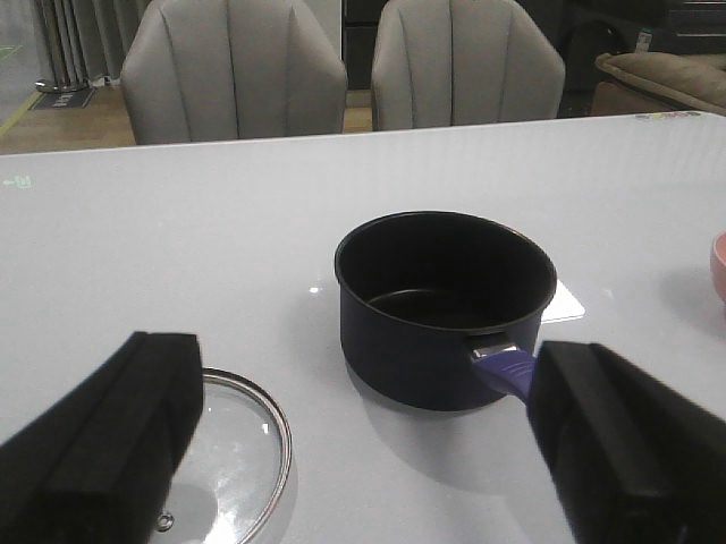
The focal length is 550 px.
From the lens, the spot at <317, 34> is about 1250mm away.
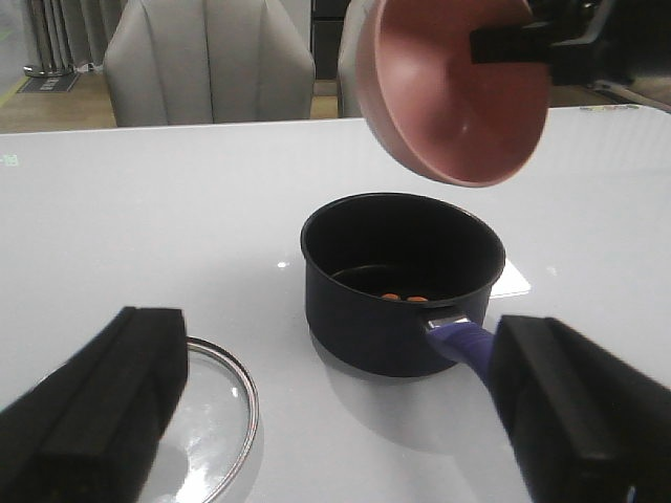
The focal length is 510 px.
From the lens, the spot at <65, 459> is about 64mm away.
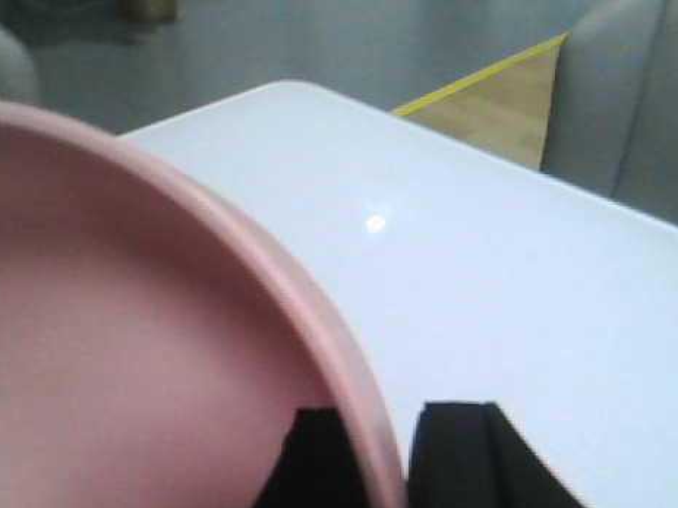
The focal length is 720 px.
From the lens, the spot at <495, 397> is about 469mm away.
